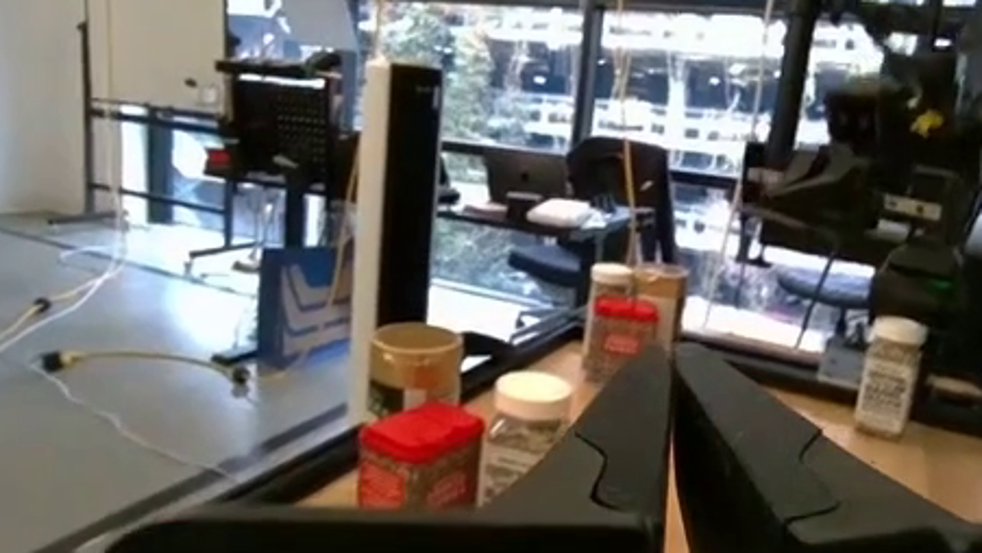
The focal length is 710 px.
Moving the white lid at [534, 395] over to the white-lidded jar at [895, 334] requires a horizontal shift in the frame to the right.
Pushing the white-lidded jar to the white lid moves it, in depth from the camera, closer
